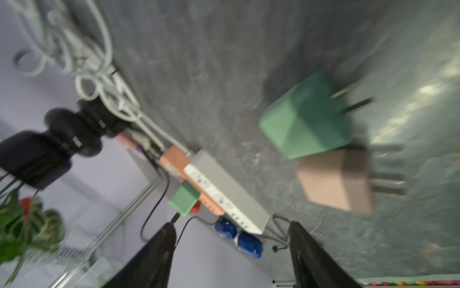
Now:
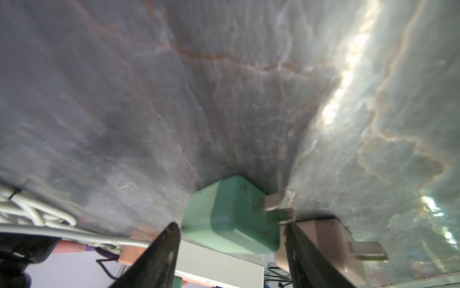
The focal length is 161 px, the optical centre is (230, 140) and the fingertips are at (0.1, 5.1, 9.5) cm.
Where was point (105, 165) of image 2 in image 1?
[195, 48]
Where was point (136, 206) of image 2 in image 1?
[195, 104]
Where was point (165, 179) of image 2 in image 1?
[233, 73]
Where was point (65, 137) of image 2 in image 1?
[181, 11]
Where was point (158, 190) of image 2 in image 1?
[222, 86]
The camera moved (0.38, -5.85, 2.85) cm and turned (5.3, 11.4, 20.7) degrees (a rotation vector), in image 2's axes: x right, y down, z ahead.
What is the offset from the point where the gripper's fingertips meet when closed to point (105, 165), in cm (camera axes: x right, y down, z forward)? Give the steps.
In image 1: (195, 48)
Lens distortion: small, but non-square pixels can throw off triangulation
Depth by eye ~ 11.0 cm
Right of the camera = (x - centre x) * depth / focal length = (105 - 230) * 11.0 / 161 = -8.5 cm
Down from the camera = (y - centre y) * depth / focal length = (165 - 140) * 11.0 / 161 = 1.7 cm
From the fingertips = (right, down, depth) - fingertips = (-8.5, 1.7, 11.0) - (0.1, 5.1, 9.5) = (-8.6, -3.4, 1.5) cm
Between the fingers? no
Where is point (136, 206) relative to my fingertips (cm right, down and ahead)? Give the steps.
In image 1: (195, 104)
Lens distortion: small, but non-square pixels can throw off triangulation
Depth by eye ~ 15.9 cm
Right of the camera ~ -9.4 cm
Down from the camera ~ 6.1 cm
From the fingertips = (right, down, depth) - fingertips = (-9.4, 6.1, 15.9) - (0.1, 5.1, 9.5) = (-9.5, 1.0, 6.4) cm
Between the fingers? no
